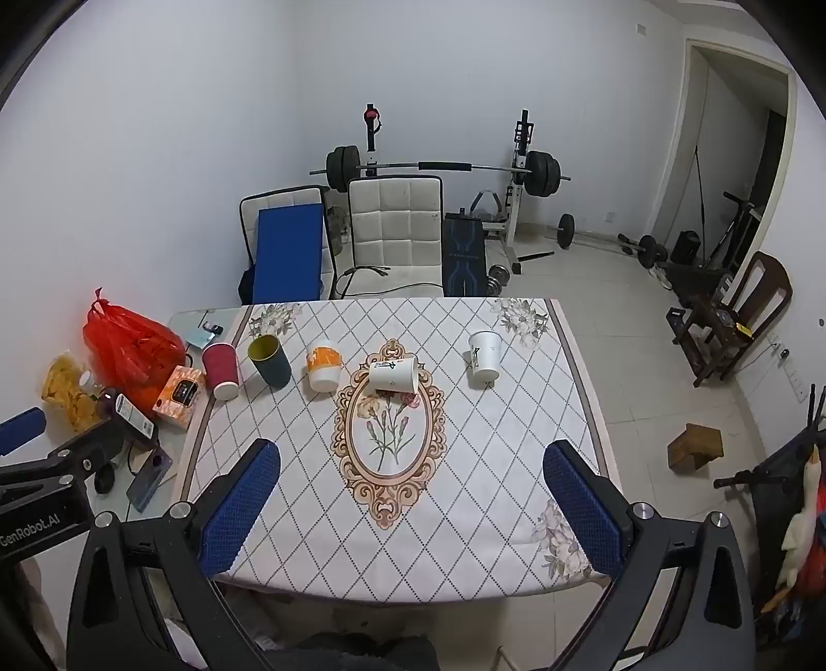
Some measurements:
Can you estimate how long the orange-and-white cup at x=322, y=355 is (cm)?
approximately 11.4 centimetres

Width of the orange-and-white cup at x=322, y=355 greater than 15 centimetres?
no

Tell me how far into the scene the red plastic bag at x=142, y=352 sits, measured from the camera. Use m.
approximately 0.567 metres

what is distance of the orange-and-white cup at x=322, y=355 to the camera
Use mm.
approximately 629 millimetres

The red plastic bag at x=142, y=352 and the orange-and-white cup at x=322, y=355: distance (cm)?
approximately 47.5 centimetres

